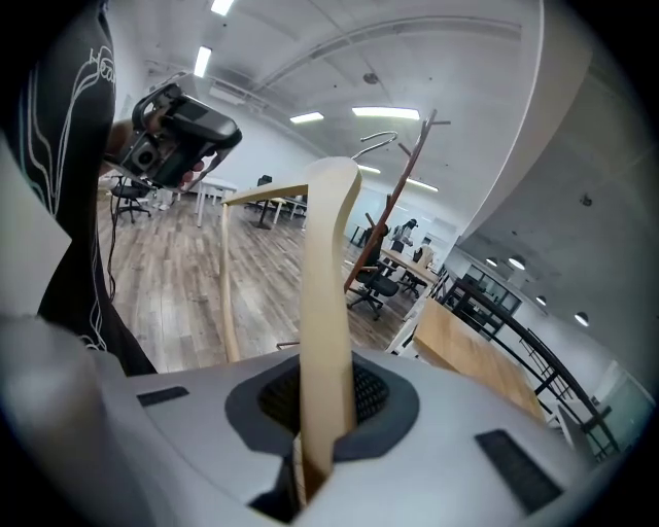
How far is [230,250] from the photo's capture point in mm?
1915

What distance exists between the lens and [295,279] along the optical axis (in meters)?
1.998

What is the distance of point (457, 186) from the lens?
3800 mm

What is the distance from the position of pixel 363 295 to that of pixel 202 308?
1779 millimetres

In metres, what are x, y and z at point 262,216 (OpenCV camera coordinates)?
(-1.521, -1.119, 3.294)

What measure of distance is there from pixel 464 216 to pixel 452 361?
567.9 cm

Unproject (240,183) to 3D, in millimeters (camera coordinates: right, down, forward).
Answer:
(-2659, -2471, 3997)

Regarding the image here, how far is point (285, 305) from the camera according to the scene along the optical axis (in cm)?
149.3

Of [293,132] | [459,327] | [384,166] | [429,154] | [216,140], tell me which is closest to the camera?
[216,140]

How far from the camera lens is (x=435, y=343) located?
537 millimetres

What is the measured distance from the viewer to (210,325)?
933 mm

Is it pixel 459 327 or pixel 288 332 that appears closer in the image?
pixel 459 327

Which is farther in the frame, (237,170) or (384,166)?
(384,166)

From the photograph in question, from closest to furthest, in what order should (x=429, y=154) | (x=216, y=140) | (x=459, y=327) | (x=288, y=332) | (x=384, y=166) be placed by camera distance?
(x=216, y=140) → (x=459, y=327) → (x=288, y=332) → (x=429, y=154) → (x=384, y=166)

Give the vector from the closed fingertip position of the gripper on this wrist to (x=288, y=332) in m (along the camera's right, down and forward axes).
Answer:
(-0.324, 0.502, 1.099)

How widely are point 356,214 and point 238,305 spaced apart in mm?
5888

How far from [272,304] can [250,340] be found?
460 millimetres

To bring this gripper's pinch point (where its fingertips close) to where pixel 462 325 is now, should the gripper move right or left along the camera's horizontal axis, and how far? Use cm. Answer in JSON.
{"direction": "right", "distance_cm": 95.3}

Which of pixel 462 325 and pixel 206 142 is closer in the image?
pixel 206 142

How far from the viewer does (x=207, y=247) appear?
1734mm

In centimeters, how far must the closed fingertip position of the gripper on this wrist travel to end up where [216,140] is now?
21.7

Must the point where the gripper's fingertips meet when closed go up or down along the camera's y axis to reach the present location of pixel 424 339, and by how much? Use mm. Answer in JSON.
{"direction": "down", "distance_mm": 245}

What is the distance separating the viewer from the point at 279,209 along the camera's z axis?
375.7 centimetres

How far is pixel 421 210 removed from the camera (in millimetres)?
4964

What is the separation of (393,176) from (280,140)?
13.937 feet

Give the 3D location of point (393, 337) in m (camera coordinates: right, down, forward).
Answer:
(0.775, 0.853, 1.689)

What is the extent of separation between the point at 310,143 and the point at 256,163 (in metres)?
2.068
